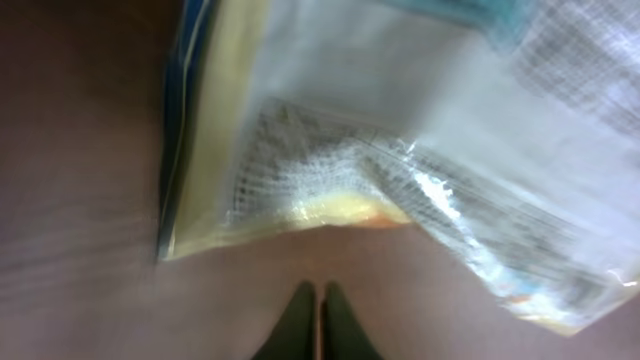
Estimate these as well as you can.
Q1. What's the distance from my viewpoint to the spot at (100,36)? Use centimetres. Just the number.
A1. 11.1

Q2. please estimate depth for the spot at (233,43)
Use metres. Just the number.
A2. 0.113

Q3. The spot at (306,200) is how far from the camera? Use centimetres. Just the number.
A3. 15.0

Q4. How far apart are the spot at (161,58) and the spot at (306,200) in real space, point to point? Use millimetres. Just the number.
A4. 81

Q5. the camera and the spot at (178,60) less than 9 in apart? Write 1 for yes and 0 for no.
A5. 1

